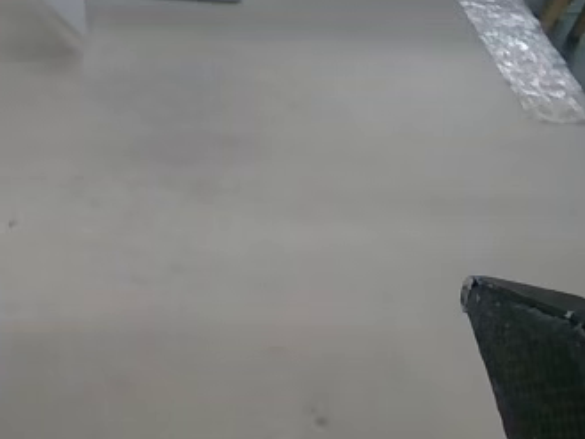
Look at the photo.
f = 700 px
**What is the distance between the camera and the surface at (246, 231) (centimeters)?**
Roughly 18 cm from the viewpoint.

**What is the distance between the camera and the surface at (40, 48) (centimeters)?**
Roughly 24 cm from the viewpoint.

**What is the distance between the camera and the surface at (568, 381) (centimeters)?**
Roughly 8 cm from the viewpoint.

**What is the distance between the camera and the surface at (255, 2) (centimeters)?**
Roughly 29 cm from the viewpoint.

